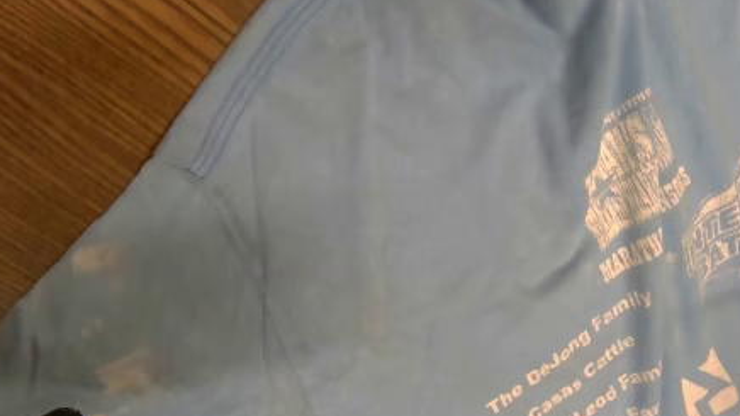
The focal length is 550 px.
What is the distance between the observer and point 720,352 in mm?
329

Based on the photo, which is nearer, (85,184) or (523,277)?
(85,184)

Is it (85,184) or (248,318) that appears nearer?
(85,184)

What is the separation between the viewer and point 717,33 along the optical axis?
309mm

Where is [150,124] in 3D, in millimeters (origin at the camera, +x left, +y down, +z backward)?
(92, -35, -231)

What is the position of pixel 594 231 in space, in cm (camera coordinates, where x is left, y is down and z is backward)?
(-12.0, 1.3, -29.8)

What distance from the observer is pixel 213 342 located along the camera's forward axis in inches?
9.66

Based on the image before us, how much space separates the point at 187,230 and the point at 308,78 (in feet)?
0.280

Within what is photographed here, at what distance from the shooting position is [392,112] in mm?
262

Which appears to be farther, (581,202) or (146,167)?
(581,202)

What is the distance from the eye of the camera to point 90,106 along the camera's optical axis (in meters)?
0.224

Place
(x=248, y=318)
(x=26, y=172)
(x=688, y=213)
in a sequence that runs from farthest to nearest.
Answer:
1. (x=688, y=213)
2. (x=248, y=318)
3. (x=26, y=172)

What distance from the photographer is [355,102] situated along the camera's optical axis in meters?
0.257

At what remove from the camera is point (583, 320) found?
301 millimetres

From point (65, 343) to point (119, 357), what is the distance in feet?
0.075

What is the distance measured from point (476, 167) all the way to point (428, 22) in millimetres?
72

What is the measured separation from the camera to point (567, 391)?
0.302 metres

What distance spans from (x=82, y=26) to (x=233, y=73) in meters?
0.061

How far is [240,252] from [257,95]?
0.227ft

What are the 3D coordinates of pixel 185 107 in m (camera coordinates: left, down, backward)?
(0.078, -0.042, -0.235)

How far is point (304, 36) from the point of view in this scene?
247mm

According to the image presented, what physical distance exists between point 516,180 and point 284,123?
120 millimetres

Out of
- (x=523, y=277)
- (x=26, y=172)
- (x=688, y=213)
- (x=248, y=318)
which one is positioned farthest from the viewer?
(x=688, y=213)
